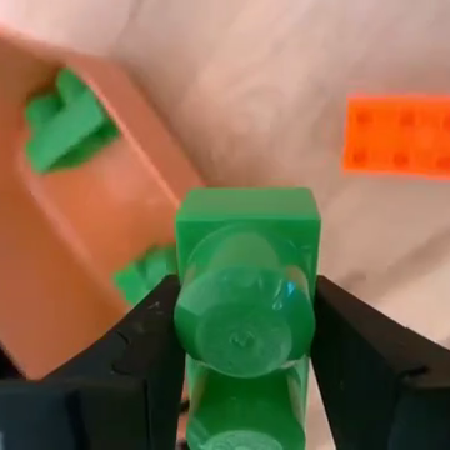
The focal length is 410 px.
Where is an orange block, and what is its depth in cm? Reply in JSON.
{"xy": [433, 136], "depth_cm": 16.0}
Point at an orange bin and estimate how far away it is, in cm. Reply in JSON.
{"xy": [33, 235], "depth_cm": 28.1}
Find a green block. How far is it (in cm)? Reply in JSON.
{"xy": [138, 279], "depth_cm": 24.1}
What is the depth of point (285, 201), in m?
0.10
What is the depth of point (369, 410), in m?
0.07
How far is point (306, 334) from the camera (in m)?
0.07
